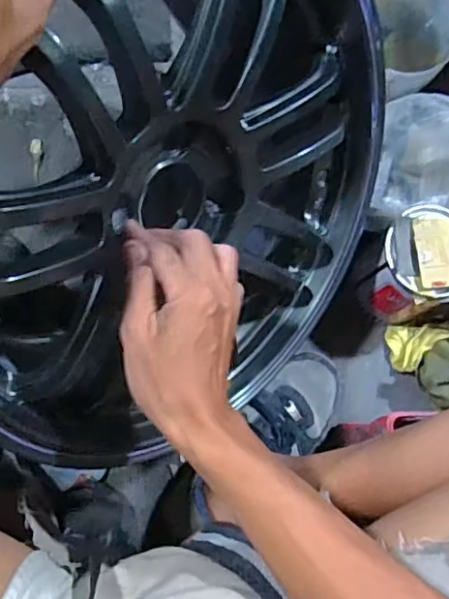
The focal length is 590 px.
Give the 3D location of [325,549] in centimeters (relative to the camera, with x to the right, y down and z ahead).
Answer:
(5.6, 13.9, 32.8)

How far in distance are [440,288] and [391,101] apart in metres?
0.27

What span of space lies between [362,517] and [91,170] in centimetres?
36.5

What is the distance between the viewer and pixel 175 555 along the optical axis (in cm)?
42.0

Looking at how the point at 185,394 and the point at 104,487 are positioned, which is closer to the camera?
the point at 185,394

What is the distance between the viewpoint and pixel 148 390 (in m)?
0.37

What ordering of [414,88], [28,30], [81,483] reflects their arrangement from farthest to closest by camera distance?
[414,88]
[81,483]
[28,30]

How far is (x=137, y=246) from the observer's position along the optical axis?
405mm

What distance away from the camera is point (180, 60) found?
1.338 ft

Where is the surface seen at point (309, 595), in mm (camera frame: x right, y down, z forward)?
(47, 166, 328)

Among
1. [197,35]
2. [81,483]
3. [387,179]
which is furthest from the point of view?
[387,179]

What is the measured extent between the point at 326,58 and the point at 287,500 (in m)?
0.35

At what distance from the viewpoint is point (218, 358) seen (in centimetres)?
38.1

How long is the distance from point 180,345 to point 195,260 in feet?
0.22

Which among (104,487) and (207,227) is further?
(104,487)

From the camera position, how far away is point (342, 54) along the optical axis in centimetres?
50.7

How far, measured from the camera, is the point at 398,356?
2.485 ft

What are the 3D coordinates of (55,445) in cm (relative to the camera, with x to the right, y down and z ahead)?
(-12.8, 11.1, 42.9)

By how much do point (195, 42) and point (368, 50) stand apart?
174 mm

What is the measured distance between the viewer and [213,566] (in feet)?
1.30

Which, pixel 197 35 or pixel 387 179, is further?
pixel 387 179

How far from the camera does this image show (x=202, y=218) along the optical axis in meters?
0.50

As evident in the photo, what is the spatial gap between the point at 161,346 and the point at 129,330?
0.03 m
